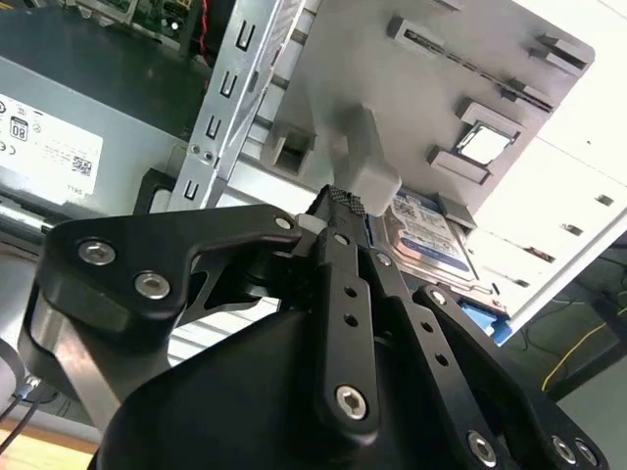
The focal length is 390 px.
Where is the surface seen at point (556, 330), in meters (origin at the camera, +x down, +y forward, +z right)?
(0.402, 1.589, 1.013)

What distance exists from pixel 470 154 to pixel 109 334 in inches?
13.63

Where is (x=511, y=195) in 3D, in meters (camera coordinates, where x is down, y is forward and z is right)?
(-0.038, 0.387, 0.200)

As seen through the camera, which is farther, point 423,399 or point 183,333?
point 183,333

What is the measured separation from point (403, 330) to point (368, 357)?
20mm

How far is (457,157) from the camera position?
1.152ft

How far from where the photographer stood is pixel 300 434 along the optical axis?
0.06 meters

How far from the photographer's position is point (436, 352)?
0.280 ft

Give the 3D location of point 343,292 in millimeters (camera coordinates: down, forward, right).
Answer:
(14, 91, 7)

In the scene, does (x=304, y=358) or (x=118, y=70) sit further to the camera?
(x=118, y=70)

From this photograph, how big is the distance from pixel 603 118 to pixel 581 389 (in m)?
1.84

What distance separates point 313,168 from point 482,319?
0.20 metres

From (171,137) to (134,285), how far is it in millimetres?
151

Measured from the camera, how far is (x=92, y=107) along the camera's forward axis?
19.6 centimetres

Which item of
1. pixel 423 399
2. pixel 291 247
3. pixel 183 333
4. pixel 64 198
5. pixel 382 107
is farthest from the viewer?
pixel 183 333

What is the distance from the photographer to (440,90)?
328mm

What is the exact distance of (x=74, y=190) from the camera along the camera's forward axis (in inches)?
8.71

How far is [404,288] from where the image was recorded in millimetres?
115

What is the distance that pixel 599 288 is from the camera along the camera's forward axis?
1.45 metres

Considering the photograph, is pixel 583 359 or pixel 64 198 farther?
pixel 583 359

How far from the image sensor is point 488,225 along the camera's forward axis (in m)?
0.41

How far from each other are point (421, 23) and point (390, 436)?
0.31 meters

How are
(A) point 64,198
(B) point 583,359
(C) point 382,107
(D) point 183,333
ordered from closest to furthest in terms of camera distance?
(A) point 64,198, (C) point 382,107, (D) point 183,333, (B) point 583,359
